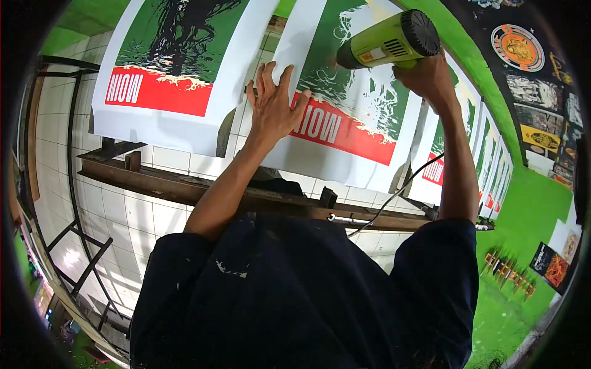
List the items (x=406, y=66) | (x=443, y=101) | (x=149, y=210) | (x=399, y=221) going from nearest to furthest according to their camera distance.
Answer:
(x=443, y=101) < (x=406, y=66) < (x=399, y=221) < (x=149, y=210)

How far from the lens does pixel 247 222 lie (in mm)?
288

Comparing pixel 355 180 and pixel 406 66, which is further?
pixel 355 180

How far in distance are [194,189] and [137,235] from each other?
1.421 metres

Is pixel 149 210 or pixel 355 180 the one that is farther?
pixel 149 210

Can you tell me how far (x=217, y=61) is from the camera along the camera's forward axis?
0.311 m

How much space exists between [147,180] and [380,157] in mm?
595

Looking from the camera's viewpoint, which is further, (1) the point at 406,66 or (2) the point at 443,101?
(1) the point at 406,66

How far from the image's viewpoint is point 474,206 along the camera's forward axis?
0.663 ft

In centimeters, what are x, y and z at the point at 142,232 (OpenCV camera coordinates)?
(-129.0, 41.2, 111.2)

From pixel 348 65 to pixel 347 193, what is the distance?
47.99 inches

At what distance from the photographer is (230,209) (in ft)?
0.974

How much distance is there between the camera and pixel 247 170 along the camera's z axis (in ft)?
1.031

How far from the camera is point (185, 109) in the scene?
1.075 feet

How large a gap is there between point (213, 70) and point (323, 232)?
385 mm

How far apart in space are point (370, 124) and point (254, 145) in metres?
0.306

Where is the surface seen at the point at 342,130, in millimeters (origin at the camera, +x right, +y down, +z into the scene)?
(103, -125, 439)

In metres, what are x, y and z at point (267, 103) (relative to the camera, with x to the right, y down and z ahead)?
(-0.058, -0.140, 0.312)

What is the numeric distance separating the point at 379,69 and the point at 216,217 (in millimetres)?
512

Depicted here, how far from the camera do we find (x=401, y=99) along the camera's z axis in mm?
451

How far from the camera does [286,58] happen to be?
13.85 inches

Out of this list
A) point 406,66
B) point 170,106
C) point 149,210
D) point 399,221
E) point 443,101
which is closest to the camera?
point 443,101

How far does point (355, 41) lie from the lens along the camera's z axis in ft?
0.794
